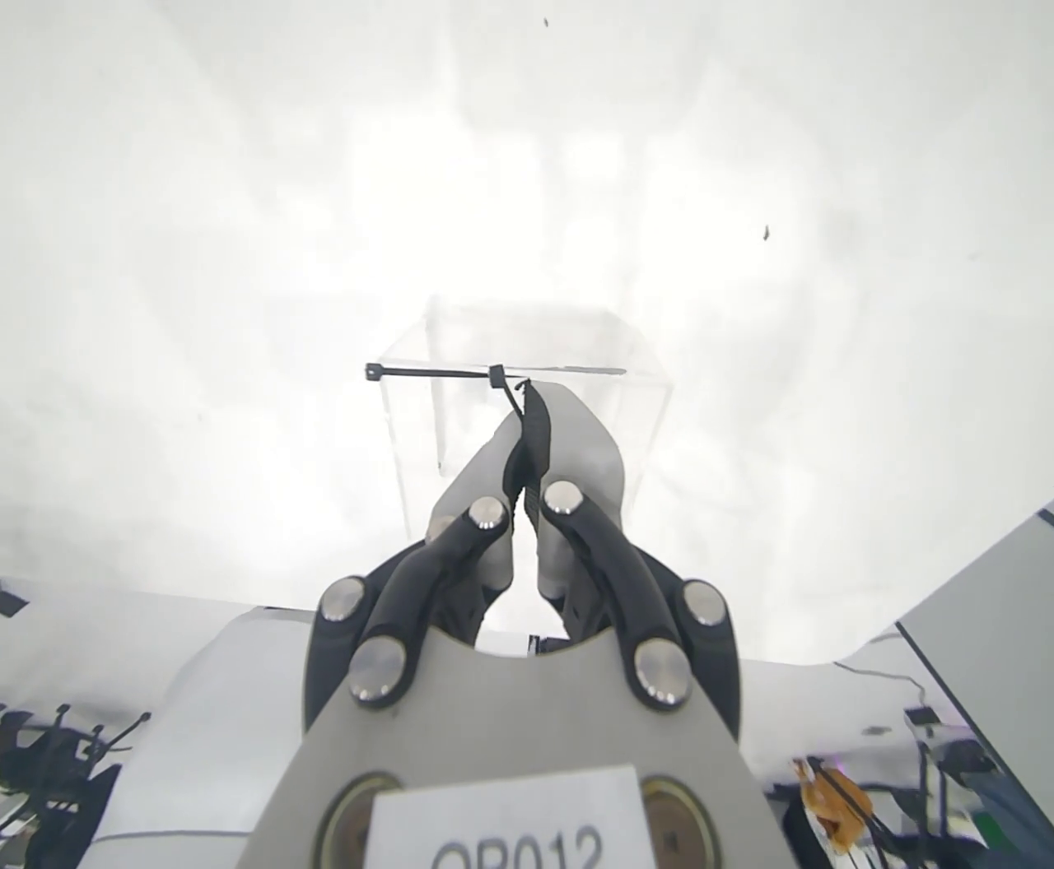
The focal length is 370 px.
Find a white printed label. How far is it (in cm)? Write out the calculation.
Position in the image: (587, 819)
Edge pixels: (371, 817), (645, 817)
Size in pixels = 645 - 371 = 274 px
True size ≈ 3.4 cm
Distance from the camera = focal length * true size / size in pixels = 370 * 3.4 / 274 = 4.6 cm
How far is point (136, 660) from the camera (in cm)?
216.8
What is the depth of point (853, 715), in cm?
215.6
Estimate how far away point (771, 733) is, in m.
2.338
